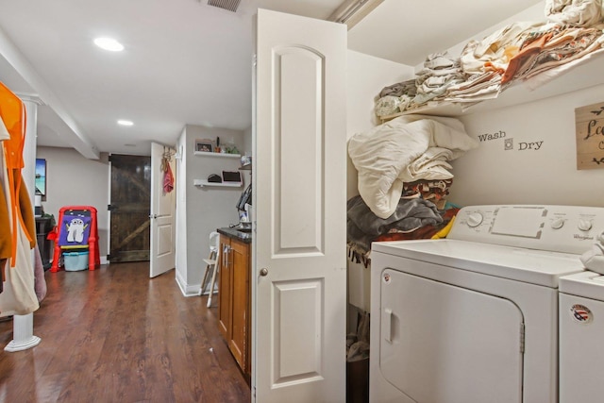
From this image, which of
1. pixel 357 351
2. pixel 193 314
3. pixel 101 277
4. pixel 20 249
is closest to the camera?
pixel 20 249

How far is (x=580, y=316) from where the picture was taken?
0.74 meters

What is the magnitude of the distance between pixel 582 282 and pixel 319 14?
63.5 inches

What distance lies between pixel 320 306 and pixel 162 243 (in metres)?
3.96

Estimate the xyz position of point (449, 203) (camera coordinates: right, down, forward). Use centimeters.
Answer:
(86, 1, 183)

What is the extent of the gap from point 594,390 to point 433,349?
44 cm

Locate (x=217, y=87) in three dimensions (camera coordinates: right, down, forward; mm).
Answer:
(-713, -963, 2654)

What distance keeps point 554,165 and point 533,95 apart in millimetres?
330

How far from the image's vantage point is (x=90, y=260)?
5.36m

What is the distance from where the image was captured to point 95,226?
5492 millimetres

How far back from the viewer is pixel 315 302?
5.12 ft

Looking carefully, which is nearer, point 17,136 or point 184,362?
point 17,136

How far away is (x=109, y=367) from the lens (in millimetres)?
2135

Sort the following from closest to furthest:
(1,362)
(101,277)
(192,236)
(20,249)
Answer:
1. (20,249)
2. (1,362)
3. (192,236)
4. (101,277)

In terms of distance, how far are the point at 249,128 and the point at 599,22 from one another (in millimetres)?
3457

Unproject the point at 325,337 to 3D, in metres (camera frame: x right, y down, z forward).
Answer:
(0.11, 0.68, 1.56)

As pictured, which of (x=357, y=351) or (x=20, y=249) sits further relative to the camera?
(x=357, y=351)

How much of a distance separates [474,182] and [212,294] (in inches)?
121

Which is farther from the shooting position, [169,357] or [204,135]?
[204,135]

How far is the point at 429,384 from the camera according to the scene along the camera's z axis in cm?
110

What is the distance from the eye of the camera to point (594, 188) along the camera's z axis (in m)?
1.28

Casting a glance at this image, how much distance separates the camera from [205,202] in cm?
401

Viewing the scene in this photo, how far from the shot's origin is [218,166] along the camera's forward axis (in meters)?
4.09
